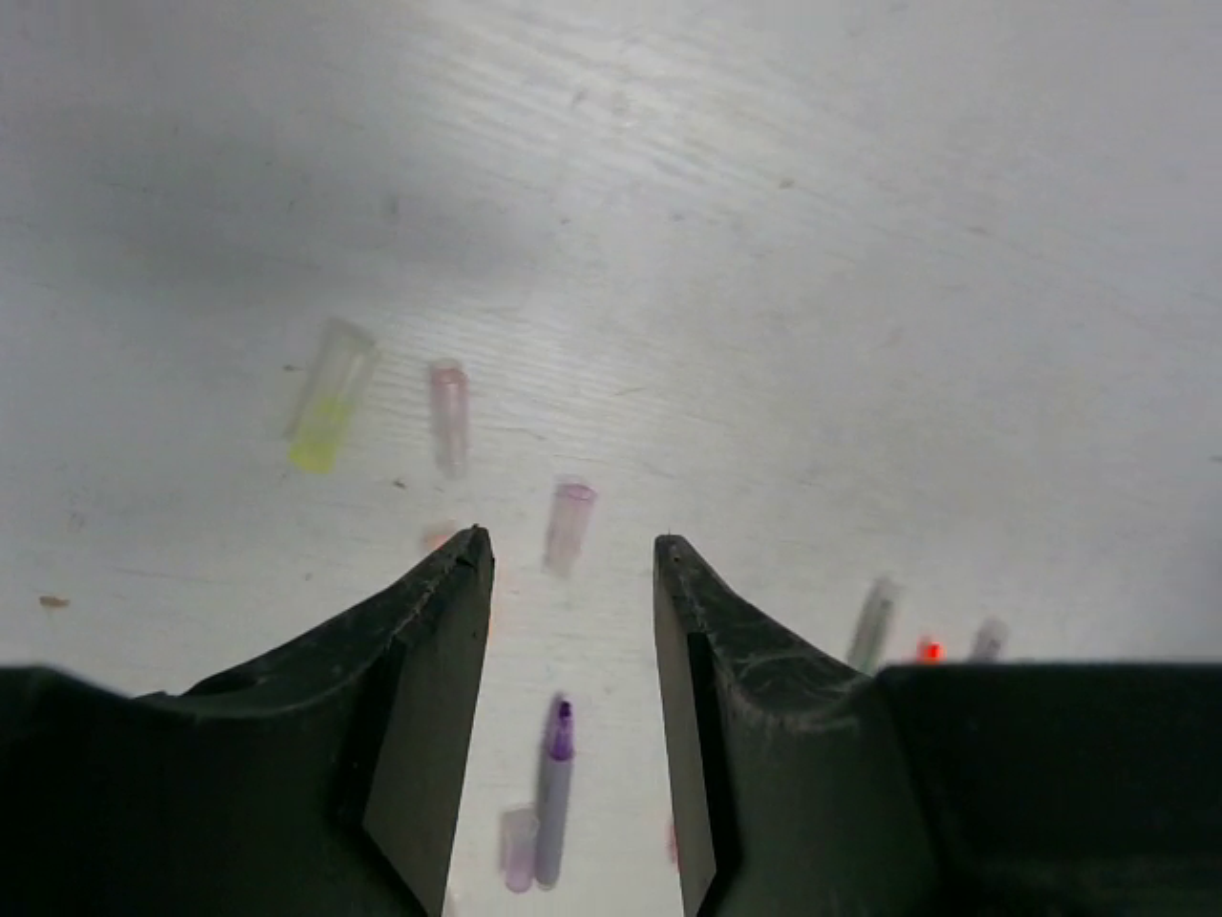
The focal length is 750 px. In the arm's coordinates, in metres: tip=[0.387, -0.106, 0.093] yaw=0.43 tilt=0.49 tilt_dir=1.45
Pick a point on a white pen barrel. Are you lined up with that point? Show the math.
White pen barrel: pixel (554, 807)
Where the gripper would land: (502, 391)
Offset right in the picture ≈ 0.010 m
Offset up in the picture ≈ -0.186 m
Picture right, in the arm's axes = (cos(yaw), sin(yaw)) = (cos(0.43), sin(0.43)) = (0.909, 0.417)
Picture up, in the arm's axes = (-sin(yaw), cos(yaw)) = (-0.417, 0.909)
Move = offset right · picture right + offset up · picture up = 0.010 · (0.909, 0.417) + (-0.186) · (-0.417, 0.909) = (0.087, -0.165) m
New position = tip + move = (0.387, -0.106) + (0.087, -0.165) = (0.474, -0.271) m
Length of the move = √(0.087² + (-0.165)²) = 0.187 m
Lined up (within 0.02 m)? 0.187 ≥ 0.02, so no
